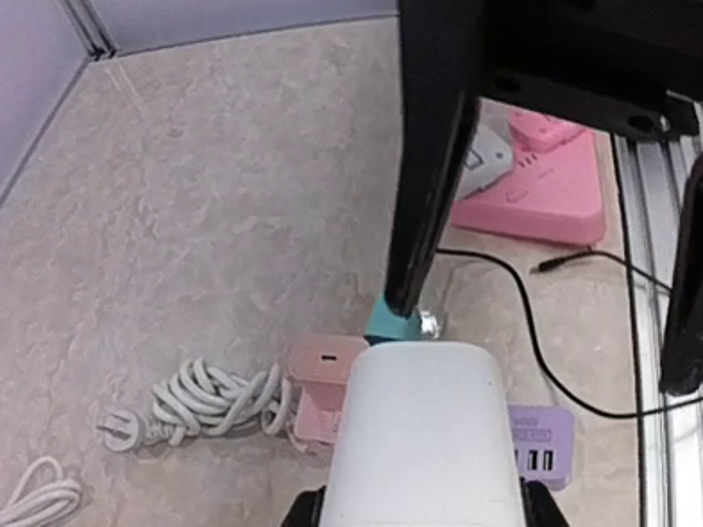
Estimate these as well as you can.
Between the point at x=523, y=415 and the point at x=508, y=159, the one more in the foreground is the point at x=523, y=415.
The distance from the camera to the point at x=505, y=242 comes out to 49.6 centimeters.
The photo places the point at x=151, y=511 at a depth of 44.4 centimeters.
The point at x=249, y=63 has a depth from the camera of 73.9 centimeters.
